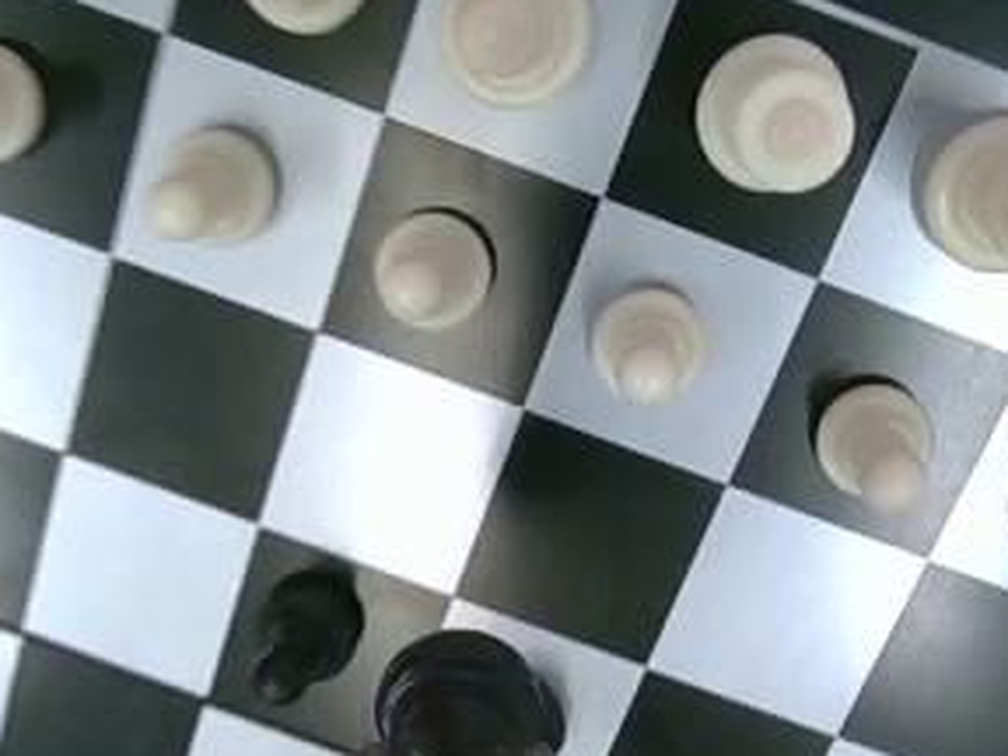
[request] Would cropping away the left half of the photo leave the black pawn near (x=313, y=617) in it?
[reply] no
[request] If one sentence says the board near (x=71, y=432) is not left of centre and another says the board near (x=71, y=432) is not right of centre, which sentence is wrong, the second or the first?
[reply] the first
